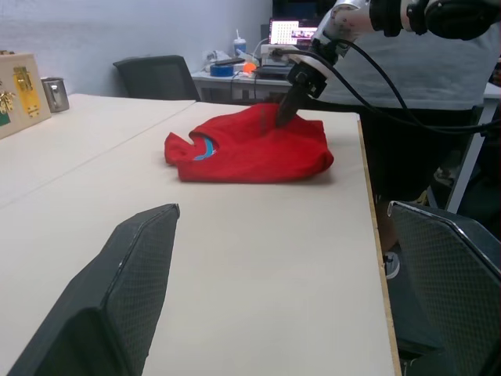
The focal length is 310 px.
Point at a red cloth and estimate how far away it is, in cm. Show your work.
Position in the image: (256, 152)
Opposite edges: (165, 143), (326, 143)
Span in pixels = 326 - 165 = 161 px
Real span ≈ 24.0 cm
Depth = focal length · real span / span in pixels = 310 · 24.0 / 161 = 46.2 cm
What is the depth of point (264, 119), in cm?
49.0
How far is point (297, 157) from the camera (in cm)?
42.7
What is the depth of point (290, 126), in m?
0.488
